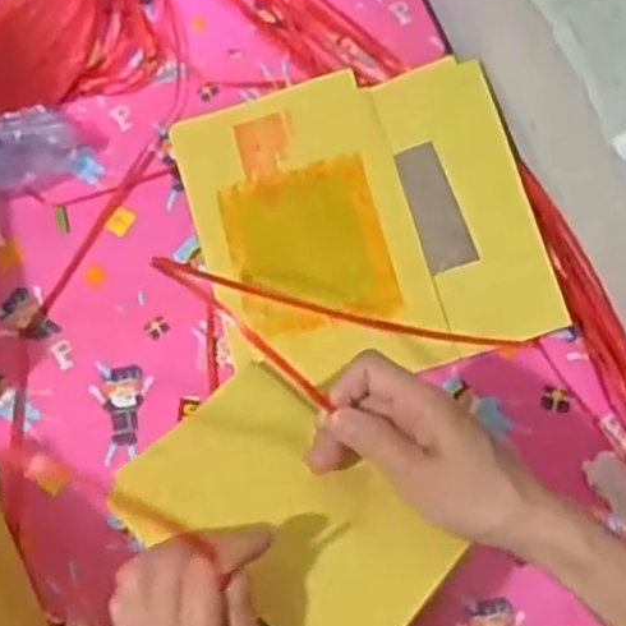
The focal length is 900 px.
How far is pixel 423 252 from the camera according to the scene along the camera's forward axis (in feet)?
2.297

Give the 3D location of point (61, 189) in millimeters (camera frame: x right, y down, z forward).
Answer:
(-202, -99, 726)

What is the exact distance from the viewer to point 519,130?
71.7cm

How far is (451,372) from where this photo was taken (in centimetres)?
67.0

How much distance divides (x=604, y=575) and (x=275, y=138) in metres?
0.444

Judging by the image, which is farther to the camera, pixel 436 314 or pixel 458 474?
pixel 436 314

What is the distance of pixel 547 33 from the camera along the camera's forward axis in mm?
623

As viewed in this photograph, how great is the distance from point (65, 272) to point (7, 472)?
0.159 metres

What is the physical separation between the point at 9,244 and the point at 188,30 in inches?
9.30

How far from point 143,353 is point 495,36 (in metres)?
0.363

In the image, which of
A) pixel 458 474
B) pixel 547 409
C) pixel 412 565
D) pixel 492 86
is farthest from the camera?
pixel 492 86

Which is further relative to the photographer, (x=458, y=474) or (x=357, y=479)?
(x=357, y=479)

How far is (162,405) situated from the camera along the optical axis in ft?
2.183

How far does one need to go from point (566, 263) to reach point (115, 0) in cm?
43.0

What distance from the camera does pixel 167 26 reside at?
2.521ft

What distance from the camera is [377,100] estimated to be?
73.3 centimetres

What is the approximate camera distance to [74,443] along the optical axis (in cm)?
65.5

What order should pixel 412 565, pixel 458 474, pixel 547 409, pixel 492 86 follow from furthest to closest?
pixel 492 86 → pixel 547 409 → pixel 412 565 → pixel 458 474

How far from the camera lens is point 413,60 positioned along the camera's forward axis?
2.475ft

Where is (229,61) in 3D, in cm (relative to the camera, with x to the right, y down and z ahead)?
(-7.0, -21.0, 76.2)

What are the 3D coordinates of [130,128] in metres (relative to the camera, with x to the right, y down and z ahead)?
(-0.149, -0.150, 0.739)

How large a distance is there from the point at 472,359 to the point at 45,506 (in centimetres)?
32.9

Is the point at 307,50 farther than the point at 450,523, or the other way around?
the point at 307,50
